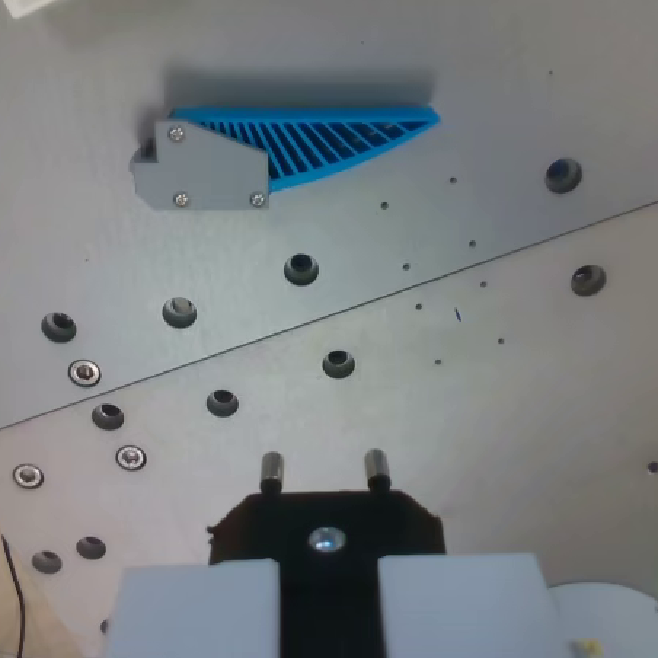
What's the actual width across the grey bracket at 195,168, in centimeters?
About 3.7cm.
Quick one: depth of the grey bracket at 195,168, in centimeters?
About 40.2cm.
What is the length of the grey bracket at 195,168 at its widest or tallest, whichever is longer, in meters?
About 0.061m.
